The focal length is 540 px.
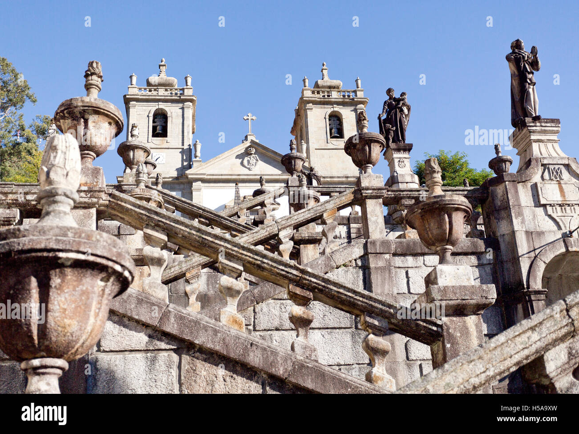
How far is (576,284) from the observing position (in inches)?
373

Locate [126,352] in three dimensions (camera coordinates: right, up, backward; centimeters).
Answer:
(-140, -116, -465)

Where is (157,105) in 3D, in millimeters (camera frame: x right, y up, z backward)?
(-11250, 9534, -46433)

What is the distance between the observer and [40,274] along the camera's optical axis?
9.80 feet

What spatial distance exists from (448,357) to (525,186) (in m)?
5.33

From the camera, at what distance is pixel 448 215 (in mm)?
5716

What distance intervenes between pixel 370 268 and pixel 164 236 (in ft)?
12.4

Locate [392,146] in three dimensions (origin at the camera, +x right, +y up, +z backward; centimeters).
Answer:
(260, 178, -1373)

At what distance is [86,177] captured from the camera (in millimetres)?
5402

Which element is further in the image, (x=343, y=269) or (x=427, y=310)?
(x=343, y=269)

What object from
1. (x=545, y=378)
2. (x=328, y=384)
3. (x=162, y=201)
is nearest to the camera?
(x=545, y=378)

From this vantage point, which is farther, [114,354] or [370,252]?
[370,252]

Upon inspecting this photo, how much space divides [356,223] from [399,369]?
5484 mm

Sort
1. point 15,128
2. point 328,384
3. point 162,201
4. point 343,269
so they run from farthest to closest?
point 15,128
point 162,201
point 343,269
point 328,384

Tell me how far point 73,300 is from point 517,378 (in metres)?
3.37

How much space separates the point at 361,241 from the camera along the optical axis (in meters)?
8.18

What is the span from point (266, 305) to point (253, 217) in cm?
585

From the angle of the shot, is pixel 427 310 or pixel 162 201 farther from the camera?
pixel 162 201

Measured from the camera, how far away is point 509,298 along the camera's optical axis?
8525mm

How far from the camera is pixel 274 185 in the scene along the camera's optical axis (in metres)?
43.6

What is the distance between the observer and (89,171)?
5448 mm

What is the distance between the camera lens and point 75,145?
355 centimetres
